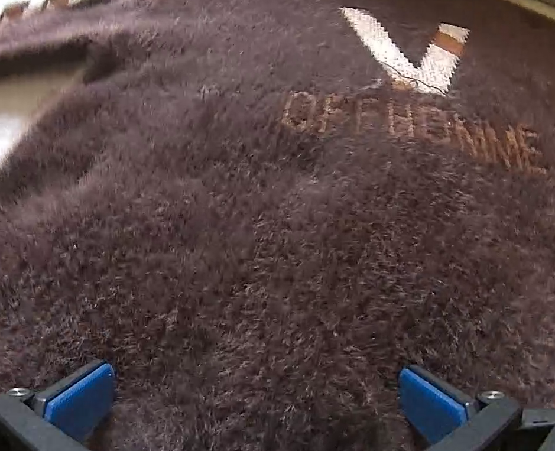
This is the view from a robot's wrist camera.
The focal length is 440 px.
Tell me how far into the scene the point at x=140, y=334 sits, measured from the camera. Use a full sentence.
The photo places the point at x=140, y=334 at a depth of 0.146 metres.

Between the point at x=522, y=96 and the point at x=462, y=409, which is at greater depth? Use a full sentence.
For the point at x=522, y=96 versus the point at x=462, y=409, the deeper object is the point at x=522, y=96.

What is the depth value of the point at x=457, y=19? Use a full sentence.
The distance from the camera to the point at x=457, y=19 is 0.324 metres.

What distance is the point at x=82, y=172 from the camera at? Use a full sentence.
The distance from the camera to the point at x=82, y=172 comes out to 0.199 metres.

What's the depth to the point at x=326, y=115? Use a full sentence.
Along the camera's viewing axis, the point at x=326, y=115 is 0.223 metres out.

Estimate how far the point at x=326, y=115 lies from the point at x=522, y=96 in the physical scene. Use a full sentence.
The straight-line distance between the point at x=522, y=96 and the point at x=326, y=115 is 0.139 metres.

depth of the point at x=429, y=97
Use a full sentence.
The camera sees the point at x=429, y=97 at a depth of 0.238 metres.

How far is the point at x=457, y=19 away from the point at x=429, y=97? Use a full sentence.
The distance from the point at x=457, y=19 to the point at x=429, y=97 is 0.149 metres.

